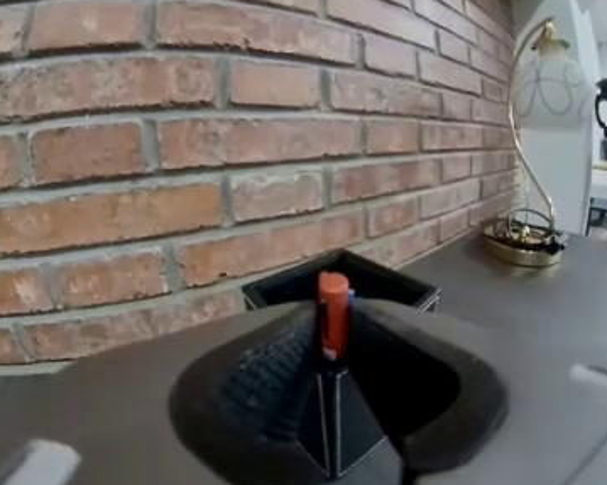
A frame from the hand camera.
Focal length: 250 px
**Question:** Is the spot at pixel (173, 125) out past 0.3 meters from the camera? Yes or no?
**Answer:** no

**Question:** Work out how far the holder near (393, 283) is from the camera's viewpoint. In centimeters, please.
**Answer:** 16.2 centimeters

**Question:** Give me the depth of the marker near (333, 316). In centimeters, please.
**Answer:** 11.0 centimeters

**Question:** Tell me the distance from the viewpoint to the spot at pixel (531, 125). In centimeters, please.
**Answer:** 26.0 centimeters

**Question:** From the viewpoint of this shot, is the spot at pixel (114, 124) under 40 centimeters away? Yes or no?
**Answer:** yes

